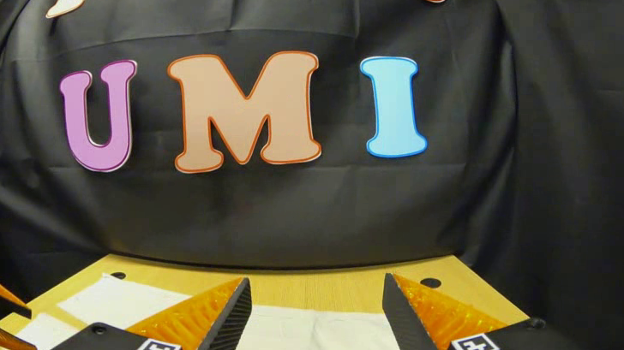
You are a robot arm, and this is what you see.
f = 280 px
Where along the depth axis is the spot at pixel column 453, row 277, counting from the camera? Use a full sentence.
The camera depth at the spot at pixel column 453, row 277 is 22.4 in.
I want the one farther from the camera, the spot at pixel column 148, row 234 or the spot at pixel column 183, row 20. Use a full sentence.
Given the spot at pixel column 148, row 234 and the spot at pixel column 183, row 20, the farther one from the lens is the spot at pixel column 148, row 234.
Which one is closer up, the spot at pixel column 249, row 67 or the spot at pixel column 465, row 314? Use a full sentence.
Between the spot at pixel column 249, row 67 and the spot at pixel column 465, row 314, the one more in the foreground is the spot at pixel column 465, row 314.
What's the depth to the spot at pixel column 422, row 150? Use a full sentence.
Looking through the camera, the spot at pixel column 422, row 150 is about 23.3 in away.
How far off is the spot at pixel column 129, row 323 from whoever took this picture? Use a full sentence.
The spot at pixel column 129, row 323 lies at roughly 15.0 in from the camera.
